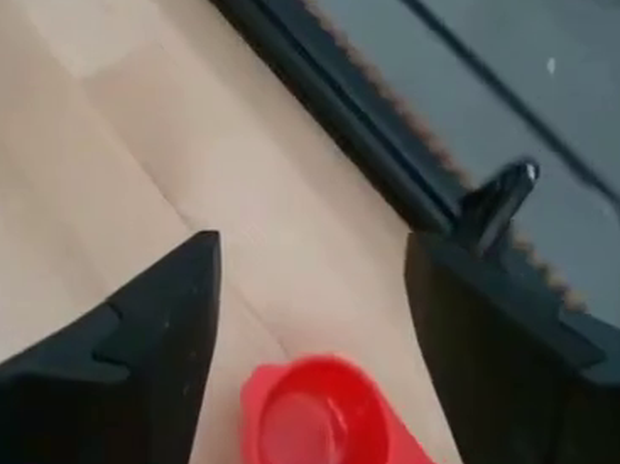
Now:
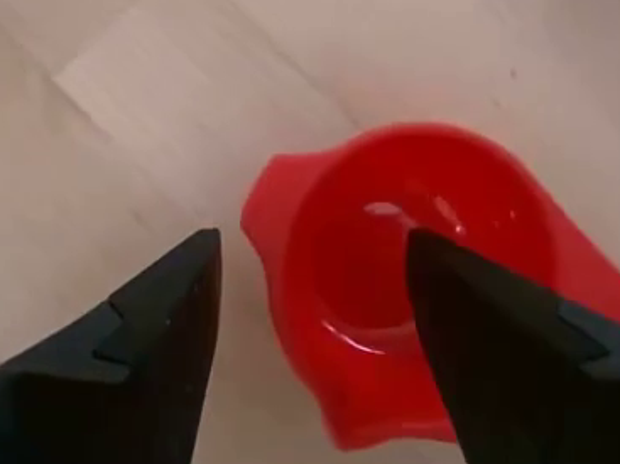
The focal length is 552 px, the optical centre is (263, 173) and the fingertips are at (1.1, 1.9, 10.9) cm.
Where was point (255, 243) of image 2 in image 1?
[244, 416]
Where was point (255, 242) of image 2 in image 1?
[244, 414]
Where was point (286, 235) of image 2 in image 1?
[257, 415]
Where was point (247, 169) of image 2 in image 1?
[231, 376]
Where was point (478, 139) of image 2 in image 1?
[353, 367]
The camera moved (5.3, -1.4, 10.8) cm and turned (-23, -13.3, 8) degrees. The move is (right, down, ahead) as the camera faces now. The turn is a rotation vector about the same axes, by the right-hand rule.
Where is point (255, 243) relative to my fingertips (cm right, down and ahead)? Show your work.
Same point in image 1: (244, 416)
Lens distortion: small
With the camera's turn undone = (244, 416) rotated by (23, 13.3, -8) degrees = (388, 174)
Shift in x = 388 - 255 = 133 px
Pixels from centre = 388 - 263 = 125 px
Depth = (focal length · move right - pixels from centre · move ahead) / shift = (552 · 5.3 - 125 · 10.8) / 133 = (2925.6 - 1350) / 133 = 1575.6 / 133 = 11.8 cm
Right of the camera = (x - centre x) · depth / focal length = (255 - 263) · 11.8 / 552 = -0.2 cm
Down from the camera = (y - centre y) · depth / focal length = (243 - 173) · 11.8 / 552 = 1.5 cm
Offset = (right, down, depth) - fingertips = (-0.2, 1.5, 11.8) - (1.1, 1.9, 10.9) = (-1.3, -0.4, 0.9) cm
Between the fingers? maybe
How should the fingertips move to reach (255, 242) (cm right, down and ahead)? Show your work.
Same point in image 1: (244, 414)
Lens distortion: small
With the camera's turn undone = (244, 414) rotated by (23, 13.3, -8) degrees = (388, 173)
Shift in x = 388 - 255 = 133 px
Pixels from centre = 388 - 263 = 125 px
Depth = (focal length · move right - pixels from centre · move ahead) / shift = (552 · 5.3 - 125 · 10.8) / 133 = (2925.6 - 1350) / 133 = 1575.6 / 133 = 11.8 cm
Right of the camera = (x - centre x) · depth / focal length = (255 - 263) · 11.8 / 552 = -0.2 cm
Down from the camera = (y - centre y) · depth / focal length = (242 - 173) · 11.8 / 552 = 1.5 cm
Offset = (right, down, depth) - fingertips = (-0.2, 1.5, 11.8) - (1.1, 1.9, 10.9) = (-1.3, -0.4, 0.9) cm
Between the fingers? maybe
